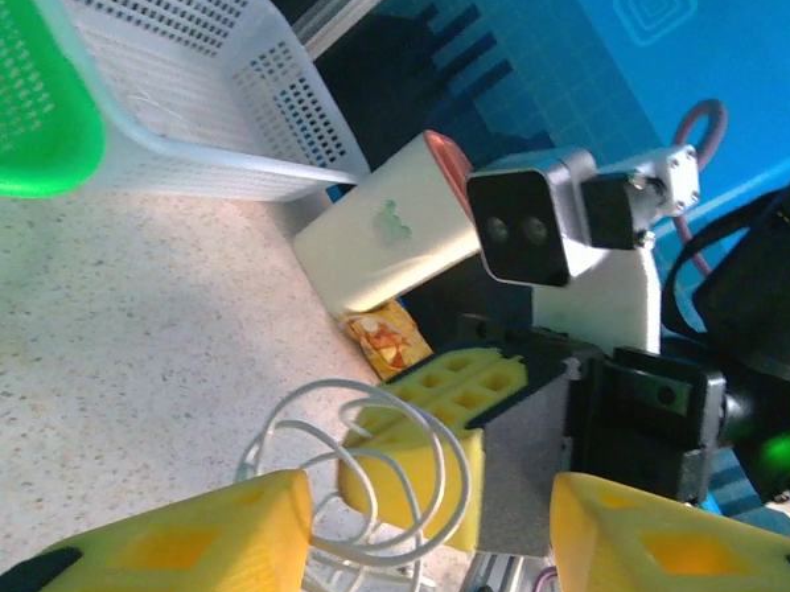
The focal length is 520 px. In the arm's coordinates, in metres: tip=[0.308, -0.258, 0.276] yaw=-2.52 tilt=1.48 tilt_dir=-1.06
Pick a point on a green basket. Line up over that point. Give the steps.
Green basket: pixel (50, 126)
Spot straight below the gripper: below the picture
Error right in the picture ≈ -0.134 m
Error up in the picture ≈ 0.244 m
Picture right, in the arm's axes = (cos(yaw), sin(yaw)) = (cos(-2.52), sin(-2.52)) = (-0.813, -0.582)
Picture up, in the arm's axes = (-sin(yaw), cos(yaw)) = (0.582, -0.813)
Move = error right × picture right + error up × picture up = -0.134 × (-0.813, -0.582) + 0.244 × (0.582, -0.813) = (0.251, -0.120) m
Goal = tip + move = (0.308, -0.258) + (0.251, -0.120) = (0.559, -0.378) m
Distance to move = √(0.251² + (-0.120)²) = 0.278 m
Lined up already (within 0.02 m)? 0.278 ≥ 0.02, so no
